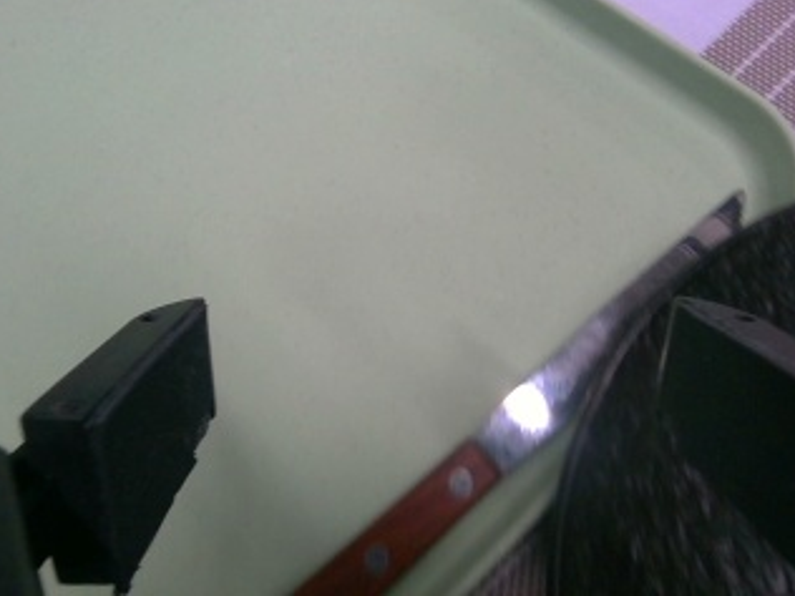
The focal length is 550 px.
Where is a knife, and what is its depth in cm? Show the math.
Location: (542, 408)
Opposite edges: (514, 388), (557, 434)
Apparent size = √((557 - 514)² + (434 - 388)²) = 63 px
Actual size ≈ 1.6 cm
Distance from the camera = focal length × actual size / apparent size = 550 × 1.6 / 63 = 14.0 cm
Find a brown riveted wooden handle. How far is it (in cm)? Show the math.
Location: (368, 564)
Opposite edges: (382, 513), (419, 555)
Apparent size = √((419 - 382)² + (555 - 513)²) = 56 px
Actual size ≈ 1.4 cm
Distance from the camera = focal length × actual size / apparent size = 550 × 1.4 / 56 = 13.8 cm
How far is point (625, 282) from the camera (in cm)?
15.7
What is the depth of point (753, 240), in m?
0.134
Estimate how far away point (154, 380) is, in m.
0.075
